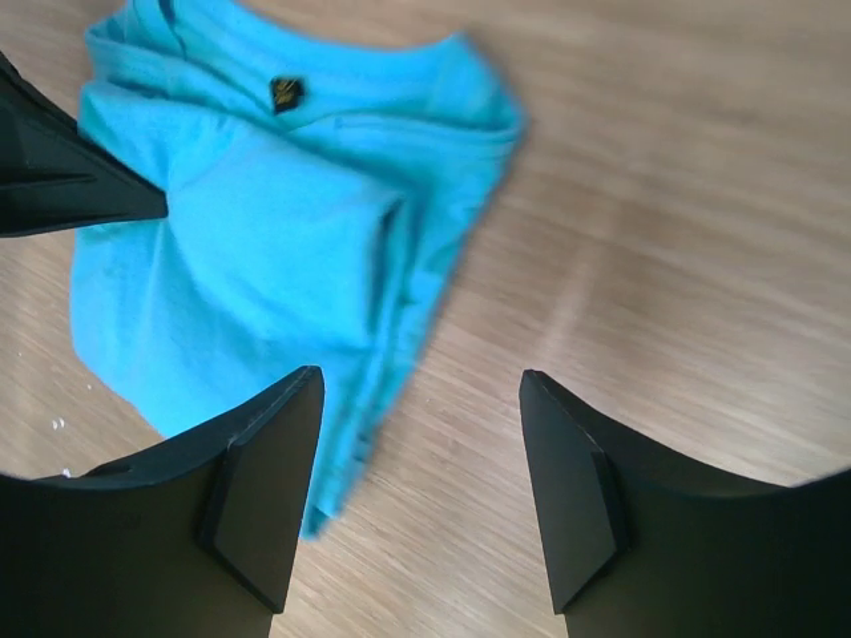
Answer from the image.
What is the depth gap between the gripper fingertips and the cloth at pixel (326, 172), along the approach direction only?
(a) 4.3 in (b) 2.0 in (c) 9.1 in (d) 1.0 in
(a) 4.3 in
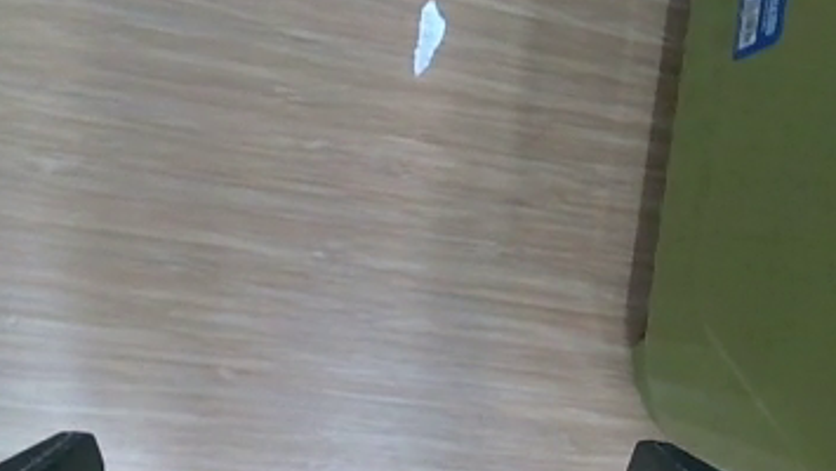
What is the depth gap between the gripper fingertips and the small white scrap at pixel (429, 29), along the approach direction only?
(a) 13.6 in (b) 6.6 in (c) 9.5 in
(c) 9.5 in
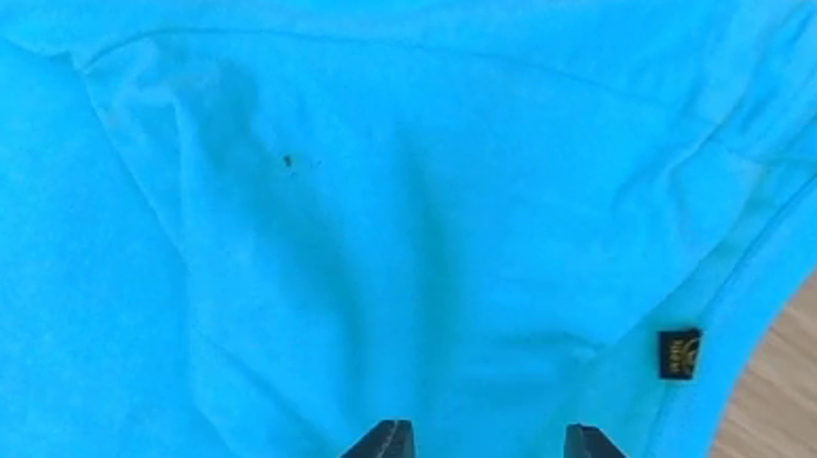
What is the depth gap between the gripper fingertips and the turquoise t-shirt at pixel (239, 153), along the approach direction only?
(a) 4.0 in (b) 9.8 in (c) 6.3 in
(a) 4.0 in
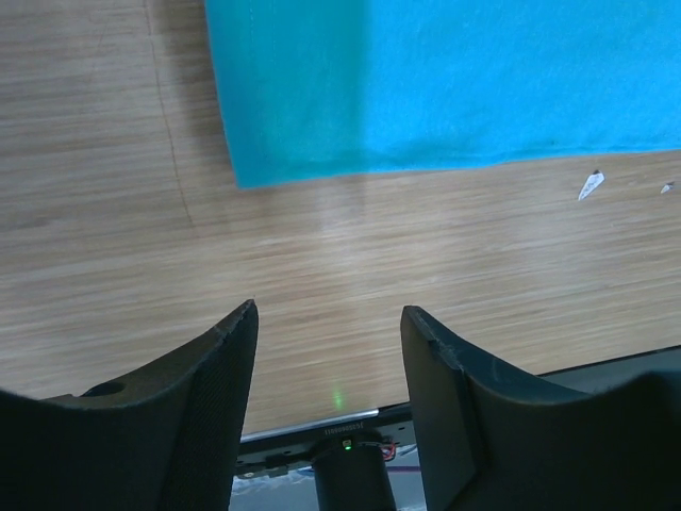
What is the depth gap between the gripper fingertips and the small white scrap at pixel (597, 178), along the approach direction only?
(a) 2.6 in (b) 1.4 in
(a) 2.6 in
